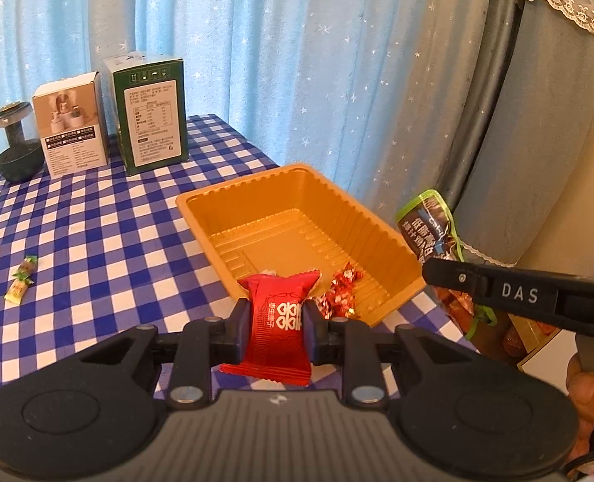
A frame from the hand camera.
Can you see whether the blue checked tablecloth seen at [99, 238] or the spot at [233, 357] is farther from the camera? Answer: blue checked tablecloth seen at [99, 238]
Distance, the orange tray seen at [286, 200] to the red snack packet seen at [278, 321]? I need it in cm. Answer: 35.3
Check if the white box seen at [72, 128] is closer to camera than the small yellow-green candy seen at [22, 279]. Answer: No
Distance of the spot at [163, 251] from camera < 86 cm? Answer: Yes
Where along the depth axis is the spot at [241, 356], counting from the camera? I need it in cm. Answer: 9.9
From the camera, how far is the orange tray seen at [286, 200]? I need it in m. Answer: 0.479
